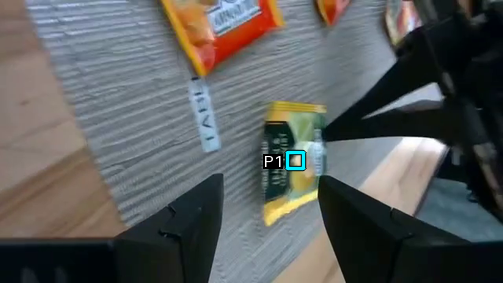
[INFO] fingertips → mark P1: 5 centimetres
